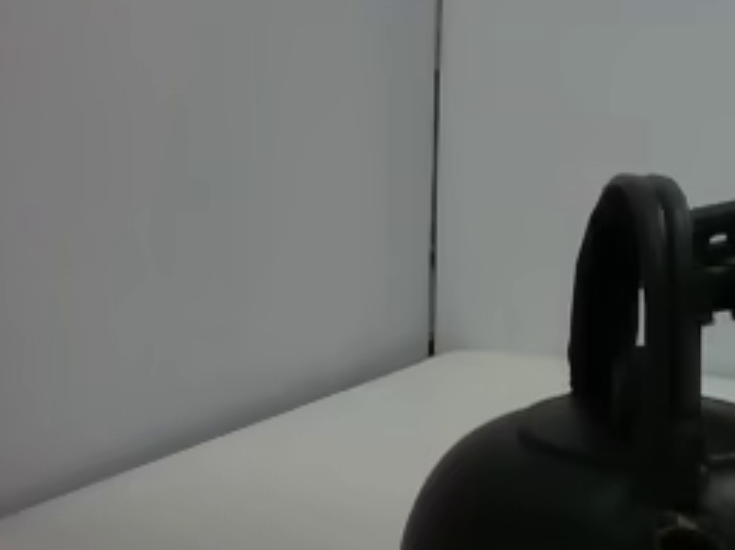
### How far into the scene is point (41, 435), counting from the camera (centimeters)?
70.2 centimeters.

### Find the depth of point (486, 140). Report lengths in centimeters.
98.5 centimeters.

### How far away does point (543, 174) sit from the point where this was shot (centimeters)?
97.4 centimeters.

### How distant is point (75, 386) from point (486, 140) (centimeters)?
34.9 centimeters.

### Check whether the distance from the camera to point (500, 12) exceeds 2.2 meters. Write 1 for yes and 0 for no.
0

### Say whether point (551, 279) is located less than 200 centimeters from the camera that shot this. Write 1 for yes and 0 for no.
1

